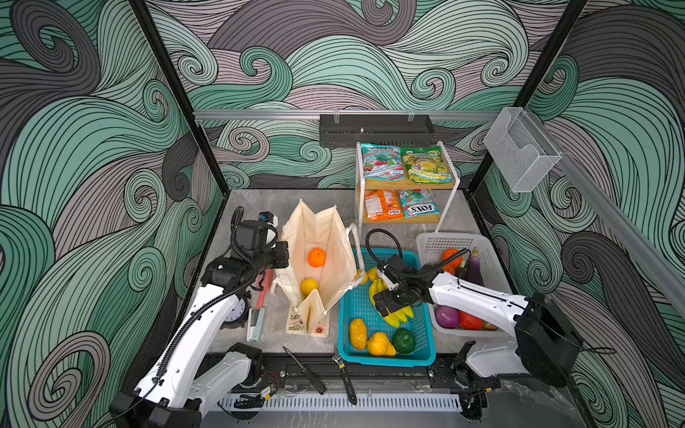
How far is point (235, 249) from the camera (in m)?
0.55
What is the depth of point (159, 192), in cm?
82.3
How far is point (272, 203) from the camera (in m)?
1.19
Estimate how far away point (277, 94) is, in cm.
93.2
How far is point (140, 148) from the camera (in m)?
0.74
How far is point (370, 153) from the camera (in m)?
0.84
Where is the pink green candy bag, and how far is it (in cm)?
(384, 162), 79.6 cm
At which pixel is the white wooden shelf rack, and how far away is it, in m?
(394, 184), 0.789 m
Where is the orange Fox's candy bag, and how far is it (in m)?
(381, 204), 0.935 m
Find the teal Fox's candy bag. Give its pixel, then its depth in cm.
(410, 198), 94.7 cm
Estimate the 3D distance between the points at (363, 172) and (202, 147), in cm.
69.9
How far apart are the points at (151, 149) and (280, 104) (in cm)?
44.3
